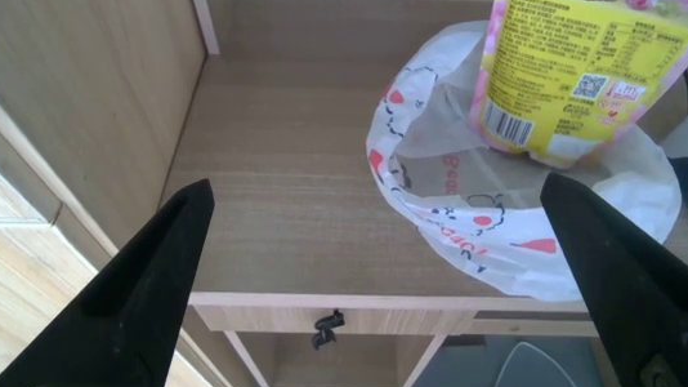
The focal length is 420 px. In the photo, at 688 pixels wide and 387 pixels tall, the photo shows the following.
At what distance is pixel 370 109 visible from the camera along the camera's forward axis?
1.675 ft

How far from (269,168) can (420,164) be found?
159 millimetres

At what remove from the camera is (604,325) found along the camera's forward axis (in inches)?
3.78

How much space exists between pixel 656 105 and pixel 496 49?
0.282 meters

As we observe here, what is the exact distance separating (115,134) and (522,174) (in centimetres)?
38.9

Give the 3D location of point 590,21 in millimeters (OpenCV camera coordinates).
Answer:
(208, -145, 364)

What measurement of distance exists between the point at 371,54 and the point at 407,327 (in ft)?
1.149

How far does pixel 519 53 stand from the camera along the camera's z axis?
39.5 centimetres

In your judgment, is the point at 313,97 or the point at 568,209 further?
the point at 313,97

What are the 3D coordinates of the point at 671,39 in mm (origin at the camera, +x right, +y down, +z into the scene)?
(270, -127, 357)

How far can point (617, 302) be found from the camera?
0.092 m

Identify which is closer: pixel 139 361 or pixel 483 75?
pixel 139 361

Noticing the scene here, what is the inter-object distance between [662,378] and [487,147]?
0.410m

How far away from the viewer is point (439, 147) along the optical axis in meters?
0.464

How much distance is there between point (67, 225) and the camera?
295 millimetres

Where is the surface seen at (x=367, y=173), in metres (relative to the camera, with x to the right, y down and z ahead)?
(0.024, -0.020, 0.451)

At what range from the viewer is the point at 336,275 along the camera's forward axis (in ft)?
1.248

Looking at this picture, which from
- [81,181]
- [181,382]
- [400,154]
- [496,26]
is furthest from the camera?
[181,382]

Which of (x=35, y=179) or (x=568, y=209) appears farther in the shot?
(x=35, y=179)

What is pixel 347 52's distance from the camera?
57.2 centimetres

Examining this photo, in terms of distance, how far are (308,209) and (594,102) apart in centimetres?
29.2

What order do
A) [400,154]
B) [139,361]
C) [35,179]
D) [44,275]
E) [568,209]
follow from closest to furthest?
[139,361]
[568,209]
[35,179]
[44,275]
[400,154]

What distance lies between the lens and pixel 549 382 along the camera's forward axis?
1.047 metres
